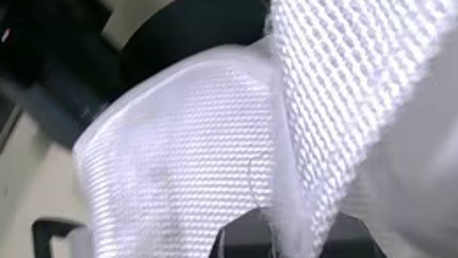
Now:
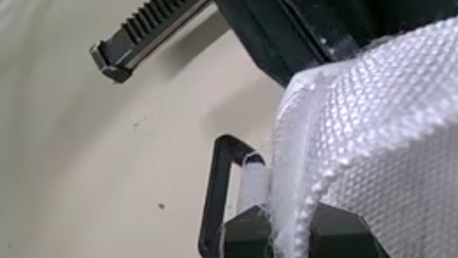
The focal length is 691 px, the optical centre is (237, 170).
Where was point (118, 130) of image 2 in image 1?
[17, 222]
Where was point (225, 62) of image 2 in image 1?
hidden
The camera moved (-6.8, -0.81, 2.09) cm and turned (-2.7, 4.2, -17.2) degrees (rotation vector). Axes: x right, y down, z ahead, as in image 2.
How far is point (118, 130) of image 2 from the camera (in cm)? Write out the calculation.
Same point in image 1: (17, 222)
Lens distortion: small
Corrected for the turn = (17, 222) rotated by (2.7, -4.2, 17.2) degrees = (-40, 114)
Shift in x = -40 − 118 = -158 px
Pixels from centre = -40 − 237 = -277 px
Depth = (focal length × move right − pixels from centre × move ahead) / shift = (691 × (-6.8) − (-277) × 2.09) / (-158) = (-4698.8 − (-578.93)) / (-158) = -4119.87 / (-158) = 26.1 cm
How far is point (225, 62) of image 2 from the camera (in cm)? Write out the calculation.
Same point in image 1: hidden, so can't triangulate
Depth by eye ≈ 24.5 cm
